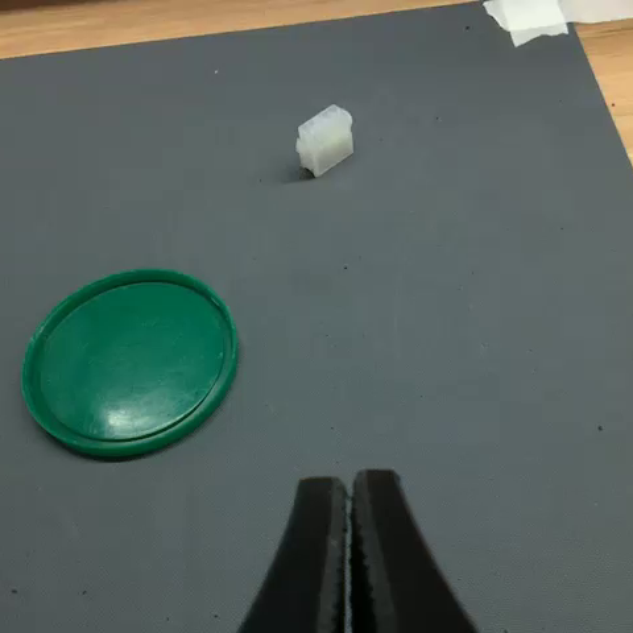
If the green lid were shoved to the left across the picture, would it head toward the middle or the edge?
A: the middle B: the edge
B

If your backpack had only a little room left, which would be harder to squeeze in: the green lid or the white terminal?
A: the green lid B: the white terminal
A

If a horizontal line swept down the image from its top edge, which would it touch first, the green lid or the white terminal?
A: the green lid B: the white terminal
B

When sorting by increasing size, is it an error if the green lid comes earlier than the white terminal?
A: yes B: no
A

If this photo were printed on thin paper and viewed through the back against a light, would the green lid appear to the right or left of the white terminal?
A: left B: right
B

